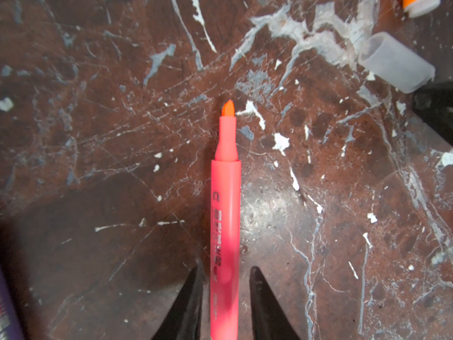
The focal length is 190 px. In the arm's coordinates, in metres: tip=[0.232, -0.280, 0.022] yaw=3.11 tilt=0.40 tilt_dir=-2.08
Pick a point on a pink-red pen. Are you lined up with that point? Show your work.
Pink-red pen: pixel (224, 220)
Going straight down, the gripper lands at: (224, 278)
Offset right in the image: about 0.000 m
Offset up in the image: about 0.027 m
Image right, in the arm's axes = (cos(yaw), sin(yaw)) = (cos(3.11), sin(3.11)) = (-1.000, 0.032)
Image up, in the arm's axes = (-sin(yaw), cos(yaw)) = (-0.032, -1.000)
Move = offset right * image right + offset up * image up = 0.000 * (-1.000, 0.032) + 0.027 * (-0.032, -1.000) = (-0.001, -0.027) m
Goal = tip + move = (0.232, -0.280) + (-0.001, -0.027) = (0.231, -0.307) m
Length of the move = sqrt((-0.001)^2 + (-0.027)^2) = 0.027 m
Lined up (within 0.02 m)? 0.027 >= 0.02, so no
